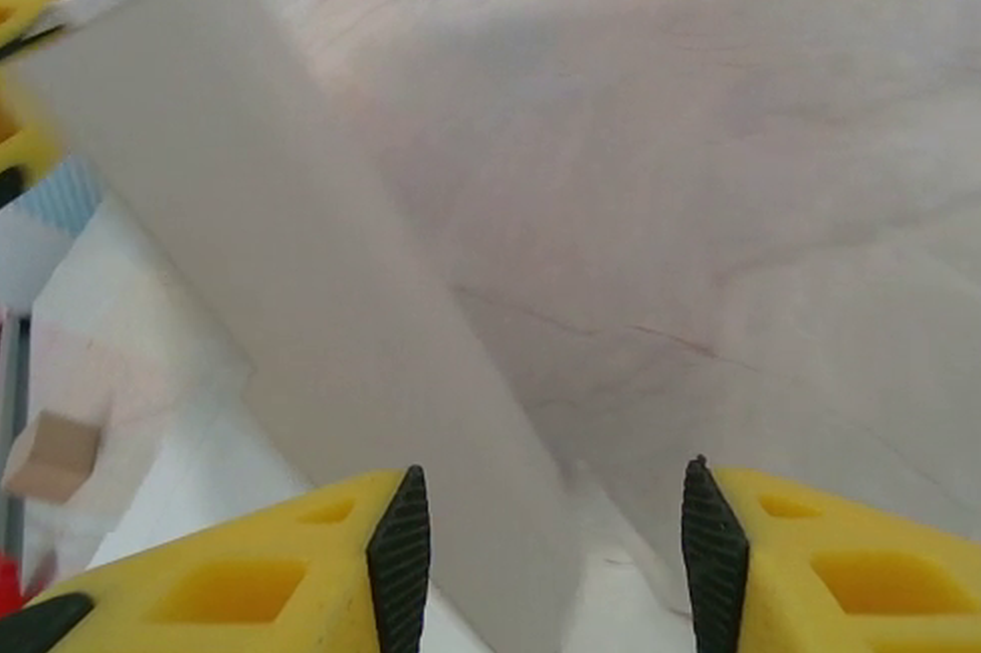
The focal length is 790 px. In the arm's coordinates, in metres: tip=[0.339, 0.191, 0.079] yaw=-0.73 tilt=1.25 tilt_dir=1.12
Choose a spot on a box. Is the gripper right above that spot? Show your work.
Box: at (55, 453)
Spot straight below the gripper: (817, 618)
Offset right in the image ≈ -0.366 m
Offset up in the image ≈ 0.124 m
Image right, in the arm's axes = (cos(yaw), sin(yaw)) = (cos(-0.73), sin(-0.73)) = (0.745, -0.667)
Image up, in the arm's axes = (-sin(yaw), cos(yaw)) = (0.667, 0.745)
Move = offset right · image right + offset up · image up = -0.366 · (0.745, -0.667) + 0.124 · (0.667, 0.745) = (-0.190, 0.337) m
Target = tip + move = (0.339, 0.191) + (-0.190, 0.337) = (0.149, 0.528) m
Length of the move = √((-0.190)² + 0.337²) = 0.387 m
Lined up (within 0.02 m)? 0.387 ≥ 0.02, so no
